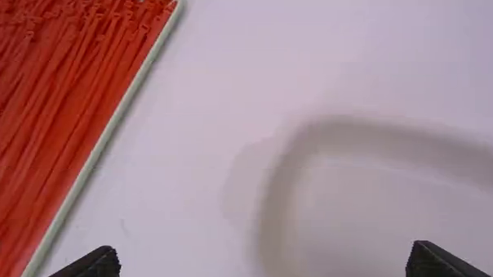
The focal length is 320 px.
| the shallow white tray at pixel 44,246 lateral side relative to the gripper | left |
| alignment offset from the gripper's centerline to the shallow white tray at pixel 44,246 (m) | 0.179 left; 0.115 down |
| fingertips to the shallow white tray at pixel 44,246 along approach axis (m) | 0.125 |
